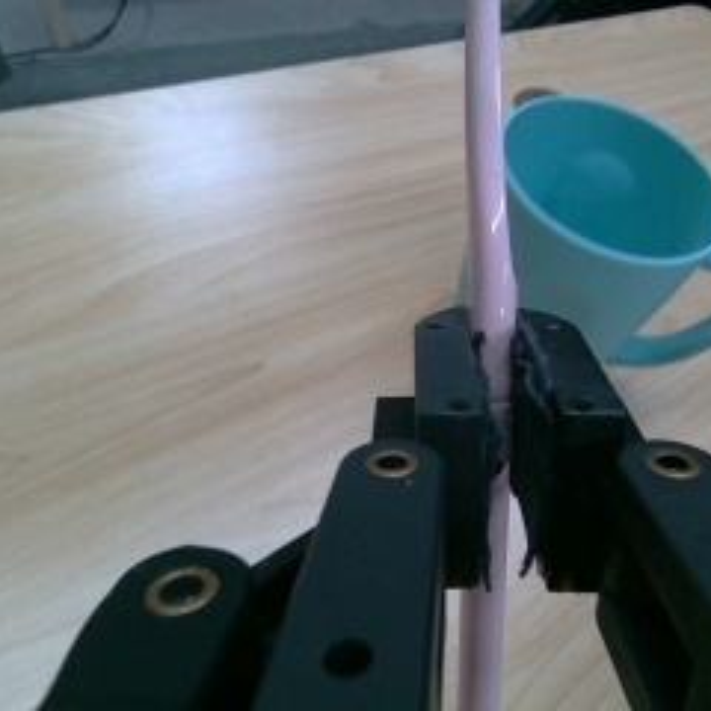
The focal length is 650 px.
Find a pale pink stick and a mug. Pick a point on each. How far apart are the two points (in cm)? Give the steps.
Pale pink stick: at (493, 288), depth ≈ 10.1 cm
Mug: at (617, 202), depth ≈ 26.8 cm
Difference in the image plane ≈ 8.7 cm
Depth difference = 26.8 - 10.1 = 16.7 cm
Total distance = √(difference in the image plane² + depth difference²) = √(8.7² + 16.7²) = 18.8 cm
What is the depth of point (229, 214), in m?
0.312
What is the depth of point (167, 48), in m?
1.350
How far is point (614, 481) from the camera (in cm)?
7.5
